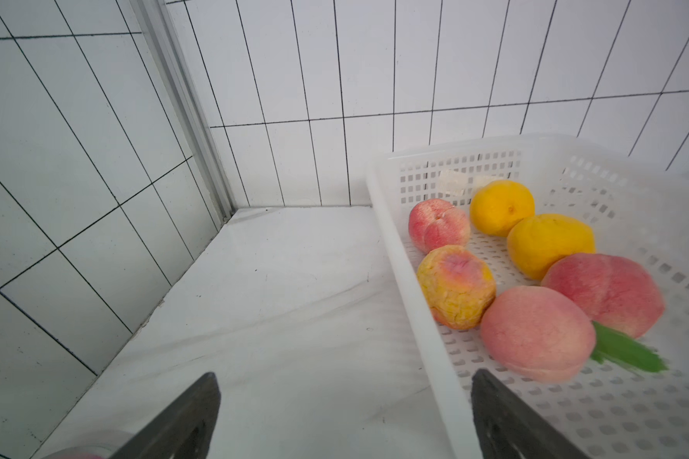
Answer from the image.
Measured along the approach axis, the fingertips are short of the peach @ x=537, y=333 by 7 cm.
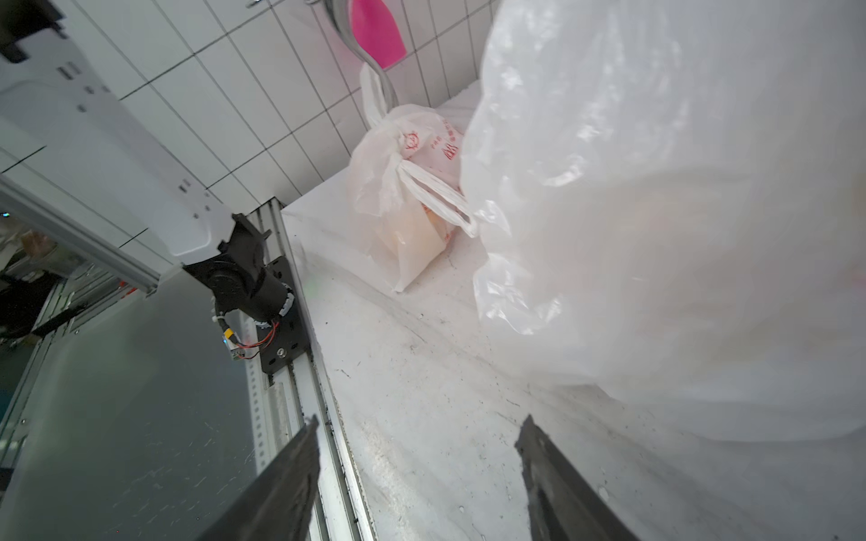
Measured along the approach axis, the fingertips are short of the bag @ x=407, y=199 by 28 cm.
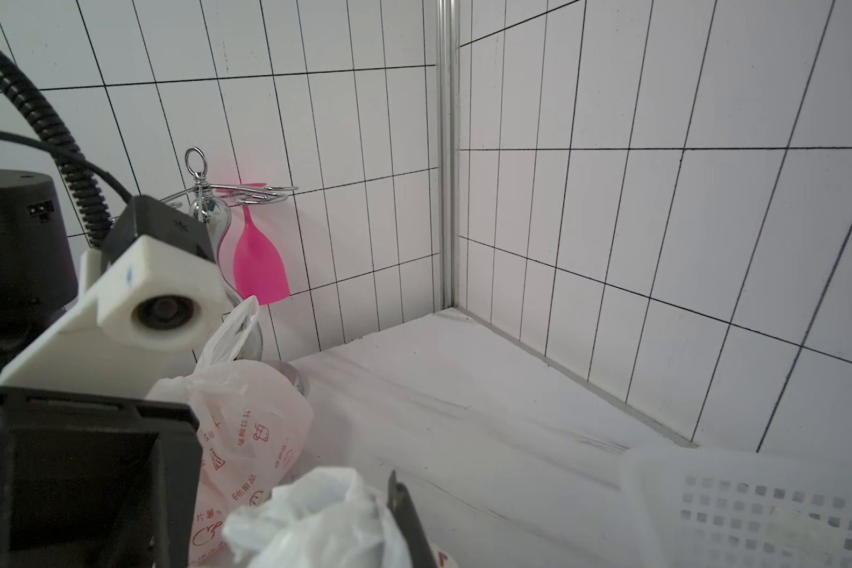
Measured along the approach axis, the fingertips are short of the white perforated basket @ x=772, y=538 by 11 cm.
